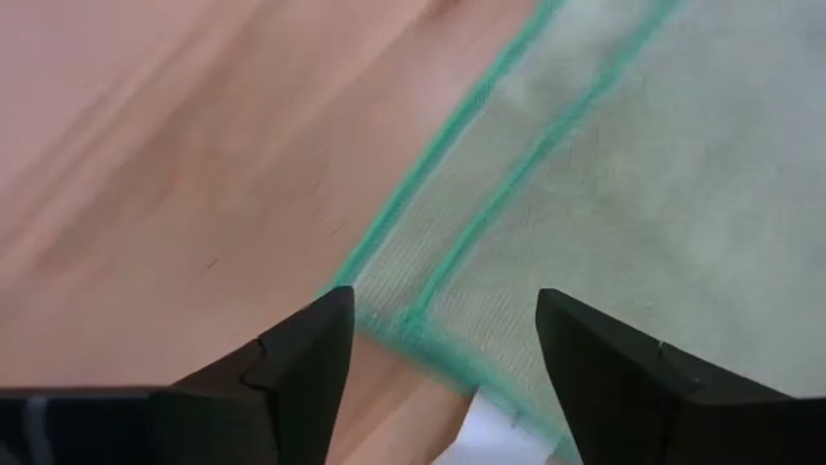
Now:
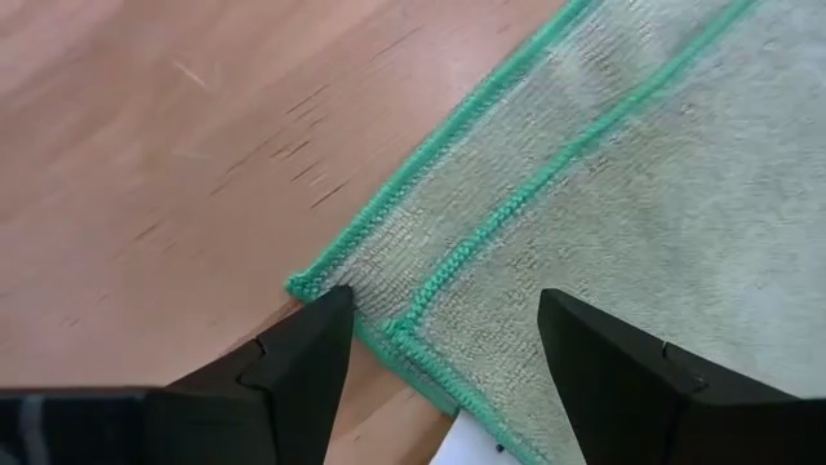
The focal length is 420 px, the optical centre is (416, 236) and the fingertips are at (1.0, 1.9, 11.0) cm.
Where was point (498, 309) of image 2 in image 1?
[495, 292]
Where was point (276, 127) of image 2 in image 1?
[294, 176]
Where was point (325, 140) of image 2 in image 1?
[332, 179]
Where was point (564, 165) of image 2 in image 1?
[525, 174]
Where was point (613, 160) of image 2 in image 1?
[567, 162]
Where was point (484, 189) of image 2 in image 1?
[460, 205]
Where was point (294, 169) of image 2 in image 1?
[312, 208]
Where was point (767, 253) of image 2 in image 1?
[728, 223]
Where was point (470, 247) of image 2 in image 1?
[458, 251]
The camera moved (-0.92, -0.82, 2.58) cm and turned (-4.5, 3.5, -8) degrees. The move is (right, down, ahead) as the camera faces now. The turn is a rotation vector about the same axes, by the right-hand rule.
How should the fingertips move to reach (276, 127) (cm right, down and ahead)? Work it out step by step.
In image 1: (294, 176)
Lens distortion: small
Corrected for the turn = (294, 176) rotated by (4.5, -3.5, 8) degrees = (276, 122)
Shift in y = 122 - 127 = -5 px, too small to triangulate
Depth ≈ 9.5 cm
Right of the camera = (x - centre x) * depth / focal length = (276 - 416) * 9.5 / 420 = -3.2 cm
Down from the camera = (y - centre y) * depth / focal length = (127 - 236) * 9.5 / 420 = -2.5 cm
From the fingertips = (right, down, depth) - fingertips = (-3.2, -2.5, 9.5) - (1.0, 1.9, 11.0) = (-4.2, -4.4, -1.5) cm
Between the fingers? no
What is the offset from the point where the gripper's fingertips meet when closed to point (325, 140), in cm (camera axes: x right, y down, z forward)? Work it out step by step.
In image 1: (332, 179)
Lens distortion: small, but the point shifts too little to triangulate reliably
Depth ≈ 9.8 cm
Right of the camera = (x - centre x) * depth / focal length = (325 - 416) * 9.8 / 420 = -2.1 cm
Down from the camera = (y - centre y) * depth / focal length = (140 - 236) * 9.8 / 420 = -2.2 cm
From the fingertips = (right, down, depth) - fingertips = (-2.1, -2.2, 9.8) - (1.0, 1.9, 11.0) = (-3.1, -4.1, -1.2) cm
Between the fingers? no
